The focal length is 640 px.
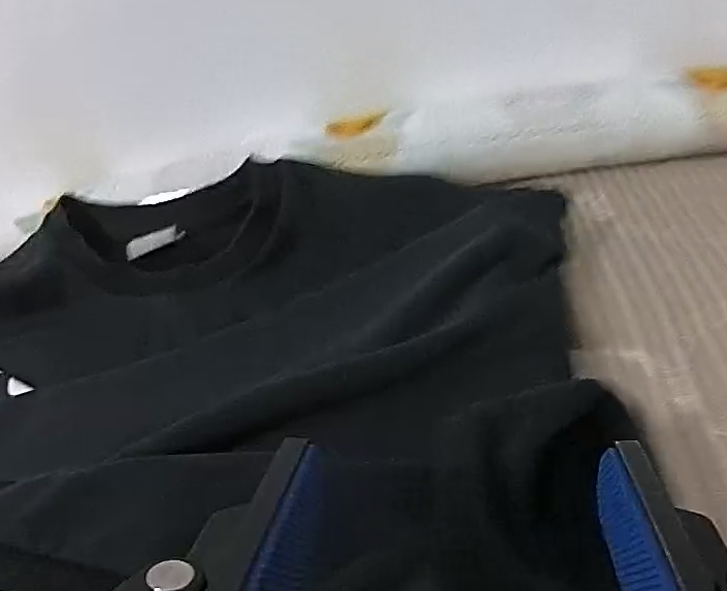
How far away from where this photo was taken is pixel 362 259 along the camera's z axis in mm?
347

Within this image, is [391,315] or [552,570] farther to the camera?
[391,315]

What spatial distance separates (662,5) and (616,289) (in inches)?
8.61

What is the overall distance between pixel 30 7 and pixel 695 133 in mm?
482

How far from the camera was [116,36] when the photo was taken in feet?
1.342

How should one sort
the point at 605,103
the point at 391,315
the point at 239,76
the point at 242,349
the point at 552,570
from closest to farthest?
the point at 552,570
the point at 391,315
the point at 242,349
the point at 605,103
the point at 239,76

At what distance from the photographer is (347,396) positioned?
0.257 m

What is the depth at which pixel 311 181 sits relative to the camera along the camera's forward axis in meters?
0.372

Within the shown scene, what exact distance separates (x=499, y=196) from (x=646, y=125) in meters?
0.115

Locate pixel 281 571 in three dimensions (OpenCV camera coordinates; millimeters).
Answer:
(-13, 39, 84)

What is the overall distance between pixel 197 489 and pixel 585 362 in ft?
0.551

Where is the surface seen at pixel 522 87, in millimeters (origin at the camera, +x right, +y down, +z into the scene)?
(104, -141, 401)

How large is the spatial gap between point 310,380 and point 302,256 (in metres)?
0.120

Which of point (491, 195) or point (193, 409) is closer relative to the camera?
point (193, 409)

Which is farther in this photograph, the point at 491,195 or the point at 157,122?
the point at 157,122

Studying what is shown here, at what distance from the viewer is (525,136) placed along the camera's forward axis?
37.3cm

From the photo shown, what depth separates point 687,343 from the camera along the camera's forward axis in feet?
0.821

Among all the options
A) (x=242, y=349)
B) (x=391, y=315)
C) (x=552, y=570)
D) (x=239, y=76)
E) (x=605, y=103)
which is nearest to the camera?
(x=552, y=570)

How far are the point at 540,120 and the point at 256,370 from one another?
228 mm

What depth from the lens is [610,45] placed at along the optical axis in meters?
0.381

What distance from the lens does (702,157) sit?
14.37 inches

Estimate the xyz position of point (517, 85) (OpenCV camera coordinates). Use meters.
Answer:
(0.101, -0.143, 0.404)

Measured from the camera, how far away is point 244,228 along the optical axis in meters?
0.376
